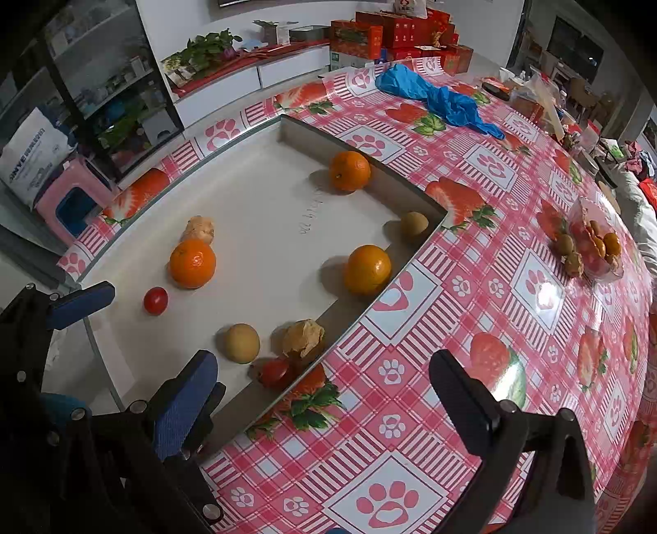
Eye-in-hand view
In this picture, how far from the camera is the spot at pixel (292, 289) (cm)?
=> 19.2 centimetres
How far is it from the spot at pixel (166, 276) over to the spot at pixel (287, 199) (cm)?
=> 13.4 centimetres
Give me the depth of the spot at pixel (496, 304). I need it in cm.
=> 18.5 centimetres
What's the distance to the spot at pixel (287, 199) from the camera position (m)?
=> 0.227 metres
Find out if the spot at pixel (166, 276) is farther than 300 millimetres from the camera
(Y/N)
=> N
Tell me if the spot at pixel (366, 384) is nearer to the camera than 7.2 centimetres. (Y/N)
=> N
